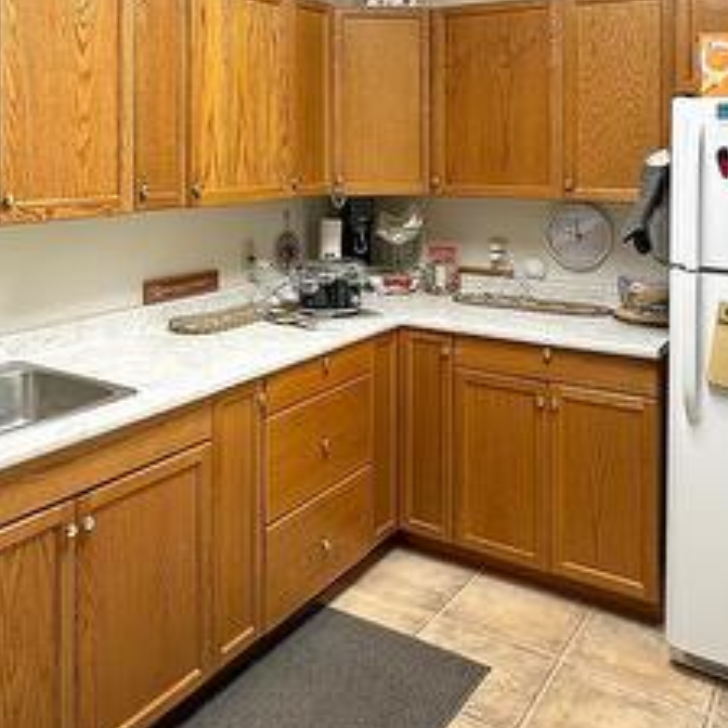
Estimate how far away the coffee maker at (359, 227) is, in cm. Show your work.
Endpoints: (357, 197), (357, 261)
Actual size ≈ 28.0 cm
Apparent size = 261 - 197 = 64 px
Focal length ≈ 870 px
Depth = focal length × actual size / apparent size = 870 × 28.0 / 64 = 380.6 cm
